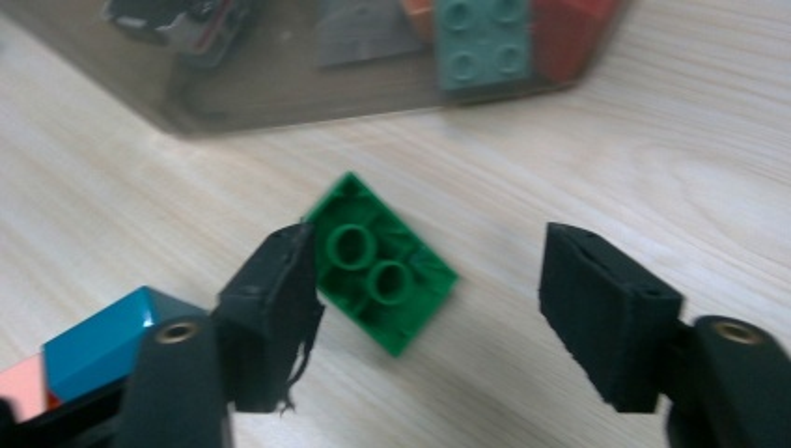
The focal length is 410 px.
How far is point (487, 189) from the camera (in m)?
0.148
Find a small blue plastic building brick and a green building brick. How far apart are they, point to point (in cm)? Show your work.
Small blue plastic building brick: at (92, 353), depth ≈ 10.8 cm
Green building brick: at (385, 279), depth ≈ 12.6 cm
Difference across the image ≈ 8.0 cm
Depth difference = 12.6 - 10.8 = 1.8 cm
Straight-line distance = √(difference across the image² + depth difference²) = √(8.0² + 1.8²) = 8.2 cm
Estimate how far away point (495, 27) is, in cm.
13.8
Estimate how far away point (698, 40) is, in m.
0.163
